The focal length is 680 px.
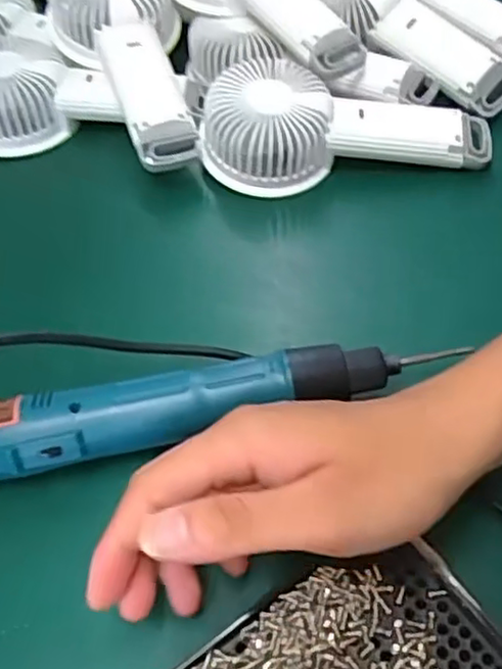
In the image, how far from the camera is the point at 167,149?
0.420 metres

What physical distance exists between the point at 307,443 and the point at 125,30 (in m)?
0.326

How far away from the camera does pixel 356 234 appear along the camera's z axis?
0.419m

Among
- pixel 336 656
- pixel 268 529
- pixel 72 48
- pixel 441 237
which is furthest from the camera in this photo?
pixel 72 48

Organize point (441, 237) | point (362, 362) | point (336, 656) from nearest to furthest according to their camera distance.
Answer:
point (336, 656), point (362, 362), point (441, 237)

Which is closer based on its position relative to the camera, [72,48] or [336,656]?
[336,656]

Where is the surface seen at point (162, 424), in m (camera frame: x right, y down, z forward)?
(-0.040, 0.041, 0.311)

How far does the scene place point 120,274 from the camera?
1.421 ft

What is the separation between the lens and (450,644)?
10.05 inches

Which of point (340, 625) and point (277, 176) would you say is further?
point (277, 176)

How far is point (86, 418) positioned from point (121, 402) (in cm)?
1.7

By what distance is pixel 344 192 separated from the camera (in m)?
0.430

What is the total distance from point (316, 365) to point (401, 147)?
0.179 metres

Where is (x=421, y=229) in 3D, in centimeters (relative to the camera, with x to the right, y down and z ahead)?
(10.6, -6.5, 41.4)

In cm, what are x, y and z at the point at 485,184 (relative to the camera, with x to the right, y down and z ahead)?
(15.0, -9.6, 42.7)

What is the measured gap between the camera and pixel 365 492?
22.8 centimetres

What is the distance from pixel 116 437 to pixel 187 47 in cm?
31.7

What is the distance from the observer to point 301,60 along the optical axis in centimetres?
43.8

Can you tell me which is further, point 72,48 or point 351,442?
point 72,48

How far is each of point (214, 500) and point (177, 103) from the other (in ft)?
0.938

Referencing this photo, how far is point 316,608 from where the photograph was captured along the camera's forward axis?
26.4cm

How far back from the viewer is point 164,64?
1.472ft

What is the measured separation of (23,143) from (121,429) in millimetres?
247
